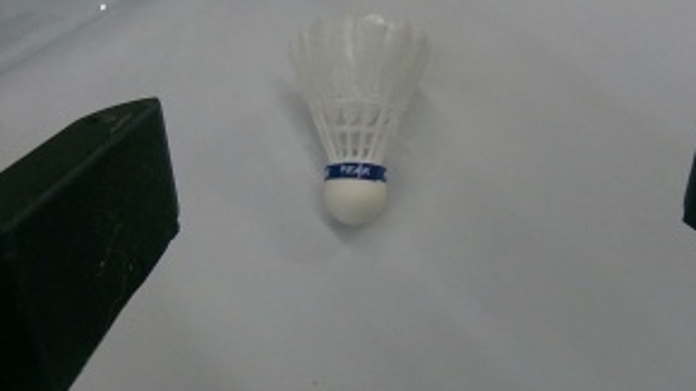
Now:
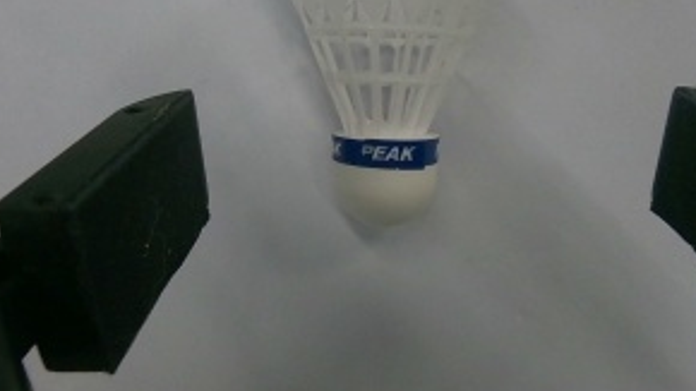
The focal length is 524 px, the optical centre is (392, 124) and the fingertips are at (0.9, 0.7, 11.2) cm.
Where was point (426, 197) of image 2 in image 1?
[379, 200]
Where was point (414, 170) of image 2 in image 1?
[371, 180]
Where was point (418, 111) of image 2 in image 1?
[373, 148]
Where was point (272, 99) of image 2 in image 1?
[288, 162]
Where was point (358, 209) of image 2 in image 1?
[337, 208]
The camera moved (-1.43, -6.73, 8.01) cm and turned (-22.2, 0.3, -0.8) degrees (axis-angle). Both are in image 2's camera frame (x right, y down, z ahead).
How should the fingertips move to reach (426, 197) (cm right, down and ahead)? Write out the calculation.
In image 1: (379, 200)
Lens distortion: small
Corrected for the turn = (379, 200) rotated by (22.2, -0.3, 0.8) degrees = (376, -6)
Shift in y = -6 - 197 = -203 px
Pixels from centre = -6 - 124 = -130 px
Depth = (focal length * move down - pixels from centre * move ahead) / shift = (524 * (-6.73) - (-130) * 8.01) / (-203) = (-3526.52 - (-1041.3)) / (-203) = -2485.22 / (-203) = 12.2 cm
Right of the camera = (x - centre x) * depth / focal length = (426 - 392) * 12.2 / 524 = 0.8 cm
Down from the camera = (y - centre y) * depth / focal length = (197 - 124) * 12.2 / 524 = 1.7 cm
From the fingertips = (right, down, depth) - fingertips = (0.8, 1.7, 12.2) - (0.9, 0.7, 11.2) = (-0.1, 1.0, 1.0) cm
Between the fingers? maybe
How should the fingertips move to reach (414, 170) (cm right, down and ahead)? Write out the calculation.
In image 1: (371, 180)
Lens distortion: small
Corrected for the turn = (371, 180) rotated by (22.2, -0.3, 0.8) degrees = (368, -28)
Shift in y = -28 - 170 = -198 px
Pixels from centre = -28 - 124 = -152 px
Depth = (focal length * move down - pixels from centre * move ahead) / shift = (524 * (-6.73) - (-152) * 8.01) / (-198) = (-3526.52 - (-1217.52)) / (-198) = -2309 / (-198) = 11.7 cm
Right of the camera = (x - centre x) * depth / focal length = (414 - 392) * 11.7 / 524 = 0.5 cm
Down from the camera = (y - centre y) * depth / focal length = (170 - 124) * 11.7 / 524 = 1.0 cm
From the fingertips = (right, down, depth) - fingertips = (0.5, 1.0, 11.7) - (0.9, 0.7, 11.2) = (-0.4, 0.3, 0.5) cm
Between the fingers? yes
